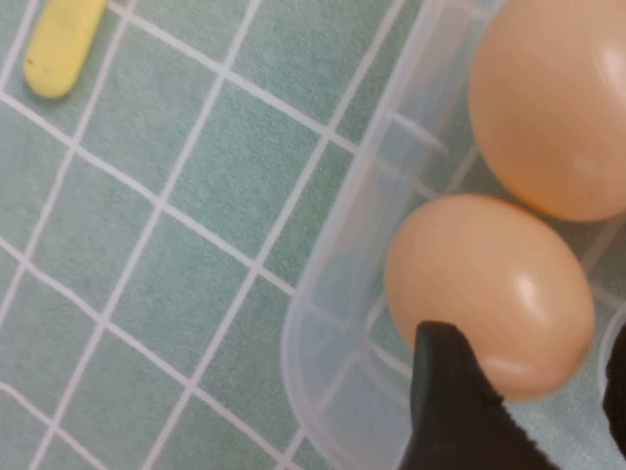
Nearer to camera: the spot at (337, 77), or the egg at (489, 292)? Answer in a sentence. Answer: Of the spot at (337, 77) and the egg at (489, 292), nearest the camera position is the egg at (489, 292).
what is distance of the spot at (136, 41) to the camera
Answer in a sentence. Answer: Along the camera's viewing axis, the spot at (136, 41) is 18.9 centimetres out.
I wonder if the spot at (176, 349) is further away from the camera than the spot at (375, 189). (yes/no) Answer: yes
